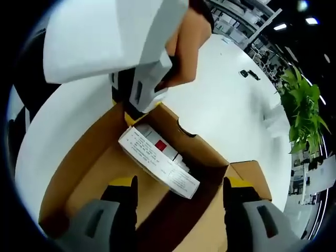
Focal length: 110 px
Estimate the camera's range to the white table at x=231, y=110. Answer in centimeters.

32 centimeters

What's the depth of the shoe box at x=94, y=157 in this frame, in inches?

5 inches

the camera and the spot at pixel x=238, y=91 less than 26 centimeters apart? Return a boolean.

False

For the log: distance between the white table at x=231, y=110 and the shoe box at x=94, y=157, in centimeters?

37 centimeters

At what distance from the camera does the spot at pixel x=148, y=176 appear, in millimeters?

172 millimeters

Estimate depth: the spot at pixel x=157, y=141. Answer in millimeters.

171 millimeters

